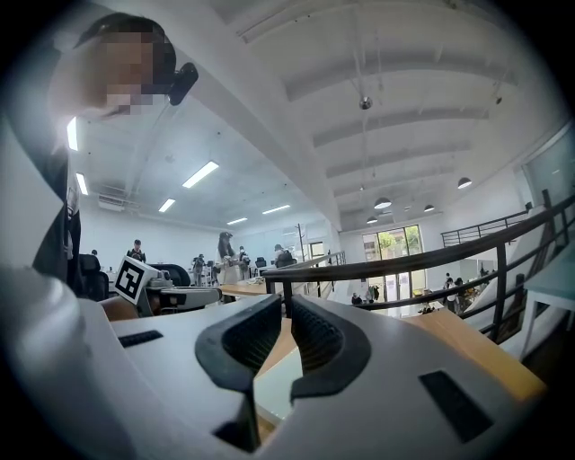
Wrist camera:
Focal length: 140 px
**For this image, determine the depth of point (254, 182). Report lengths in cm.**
472.8 centimeters

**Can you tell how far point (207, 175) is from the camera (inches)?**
151.2 inches

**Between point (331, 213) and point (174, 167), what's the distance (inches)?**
209.9 inches

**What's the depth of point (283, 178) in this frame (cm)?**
462.2 centimeters

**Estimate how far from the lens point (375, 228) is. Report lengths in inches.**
251.6 inches

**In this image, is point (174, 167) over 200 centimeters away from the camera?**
yes

